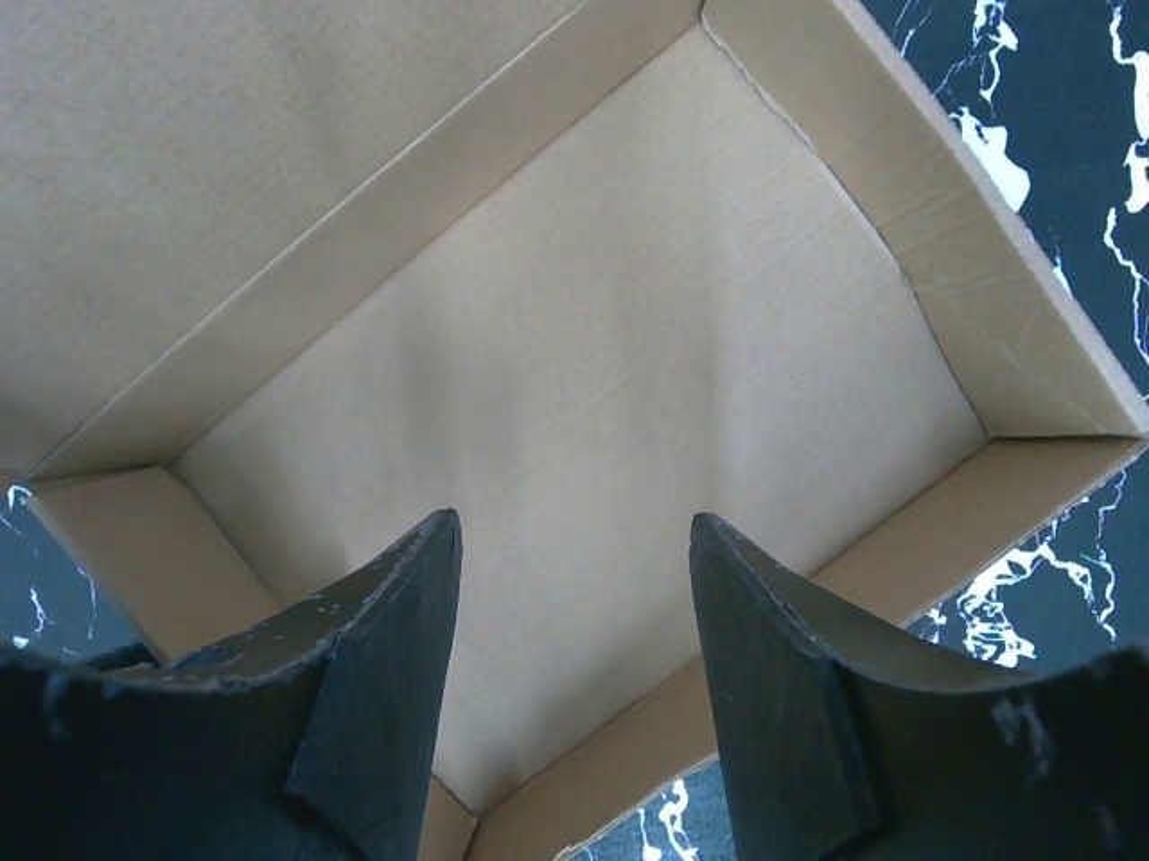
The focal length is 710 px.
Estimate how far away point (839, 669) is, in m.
0.068
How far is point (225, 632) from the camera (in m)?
0.224
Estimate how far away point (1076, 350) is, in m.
0.184
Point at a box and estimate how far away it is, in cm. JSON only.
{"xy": [623, 268], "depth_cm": 24.5}
